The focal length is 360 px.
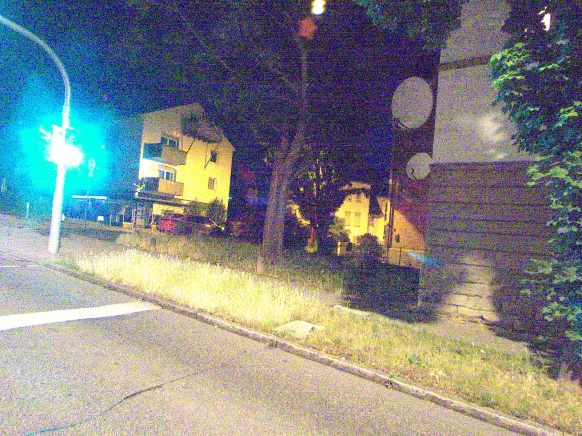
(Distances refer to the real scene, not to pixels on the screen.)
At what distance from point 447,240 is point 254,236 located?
46.3ft

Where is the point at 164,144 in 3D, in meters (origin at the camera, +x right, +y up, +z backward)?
(-12.48, 7.03, -35.94)

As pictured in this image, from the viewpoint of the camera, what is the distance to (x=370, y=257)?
14.8 m

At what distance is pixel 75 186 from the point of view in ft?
114

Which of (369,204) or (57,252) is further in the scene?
(369,204)

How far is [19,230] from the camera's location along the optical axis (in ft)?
45.1

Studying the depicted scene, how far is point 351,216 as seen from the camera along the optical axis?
41719 mm

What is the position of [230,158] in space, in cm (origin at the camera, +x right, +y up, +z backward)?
(-638, 611, -3858)

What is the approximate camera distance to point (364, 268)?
1373 cm

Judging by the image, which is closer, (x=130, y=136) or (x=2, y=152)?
(x=130, y=136)

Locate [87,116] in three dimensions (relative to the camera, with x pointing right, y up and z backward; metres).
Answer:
(-19.99, 9.55, -35.94)

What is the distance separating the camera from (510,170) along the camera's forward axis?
6.56 m

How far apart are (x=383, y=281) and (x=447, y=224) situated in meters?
3.68

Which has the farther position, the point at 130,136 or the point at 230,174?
the point at 230,174

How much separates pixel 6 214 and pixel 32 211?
3555mm

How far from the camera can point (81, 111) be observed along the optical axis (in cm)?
3639

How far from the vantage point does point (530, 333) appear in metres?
6.18

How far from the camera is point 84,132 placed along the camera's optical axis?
113 feet

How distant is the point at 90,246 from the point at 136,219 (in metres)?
19.5

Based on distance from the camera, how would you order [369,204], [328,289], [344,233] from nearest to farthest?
[328,289] → [344,233] → [369,204]

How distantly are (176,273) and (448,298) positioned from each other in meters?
5.37

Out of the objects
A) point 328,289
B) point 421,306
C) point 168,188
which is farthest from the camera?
point 168,188

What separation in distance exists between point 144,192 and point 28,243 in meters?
19.9
